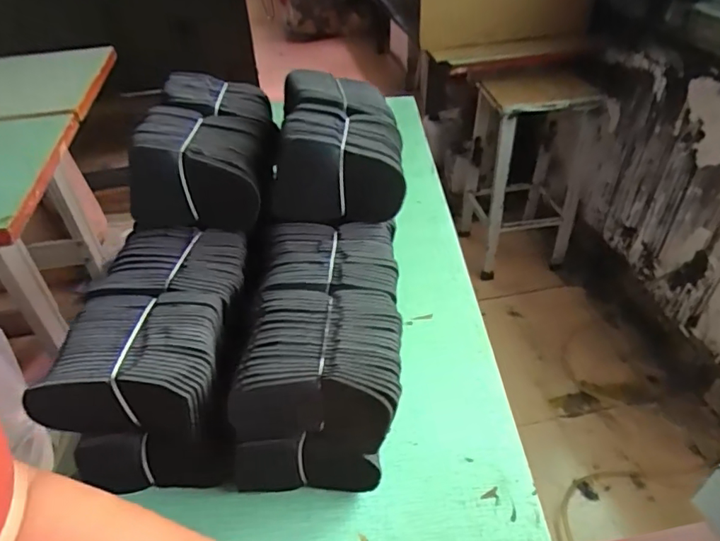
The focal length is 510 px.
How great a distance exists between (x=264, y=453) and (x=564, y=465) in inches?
43.12

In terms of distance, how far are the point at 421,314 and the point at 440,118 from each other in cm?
175.7

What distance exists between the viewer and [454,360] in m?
0.68

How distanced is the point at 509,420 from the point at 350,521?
0.726ft

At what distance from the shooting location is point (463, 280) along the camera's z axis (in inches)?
31.09

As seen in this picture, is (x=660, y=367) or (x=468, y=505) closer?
(x=468, y=505)

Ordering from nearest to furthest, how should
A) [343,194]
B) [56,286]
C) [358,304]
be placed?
[358,304], [343,194], [56,286]

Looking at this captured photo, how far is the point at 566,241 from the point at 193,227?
1534 mm

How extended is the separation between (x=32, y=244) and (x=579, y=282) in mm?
1830

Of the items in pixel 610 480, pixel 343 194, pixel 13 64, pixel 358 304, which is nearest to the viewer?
pixel 358 304

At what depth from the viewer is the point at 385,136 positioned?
619 millimetres

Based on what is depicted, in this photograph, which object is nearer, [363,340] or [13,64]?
[363,340]

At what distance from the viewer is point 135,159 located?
0.56 meters

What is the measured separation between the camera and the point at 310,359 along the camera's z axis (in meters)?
0.46

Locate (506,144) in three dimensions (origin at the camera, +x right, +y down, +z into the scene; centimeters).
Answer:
(42.8, -36.6, 150.1)

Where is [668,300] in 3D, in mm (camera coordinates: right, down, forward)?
(910, 89, 1516)

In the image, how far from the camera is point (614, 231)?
1692 mm

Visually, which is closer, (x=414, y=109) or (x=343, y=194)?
(x=343, y=194)

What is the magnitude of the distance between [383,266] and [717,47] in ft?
3.76

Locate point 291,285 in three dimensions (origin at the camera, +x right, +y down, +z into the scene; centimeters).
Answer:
(-7.0, 1.5, 52.1)

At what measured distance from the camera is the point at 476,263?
1927 mm

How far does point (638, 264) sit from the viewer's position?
1.60m

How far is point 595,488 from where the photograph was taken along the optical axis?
124.7 centimetres
